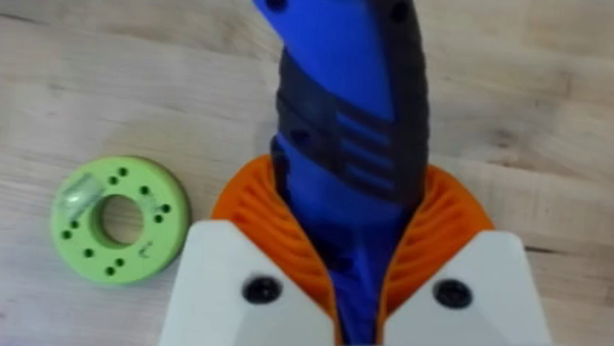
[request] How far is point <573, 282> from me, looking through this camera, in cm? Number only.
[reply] 36.7
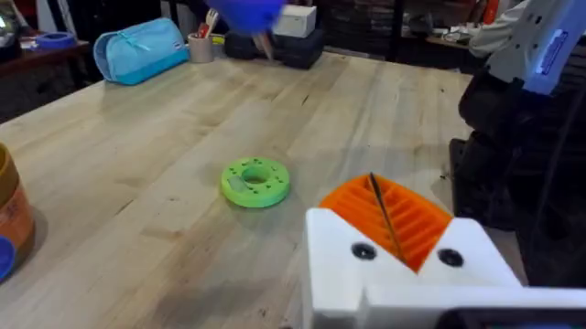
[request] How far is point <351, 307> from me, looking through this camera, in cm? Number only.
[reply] 8.8
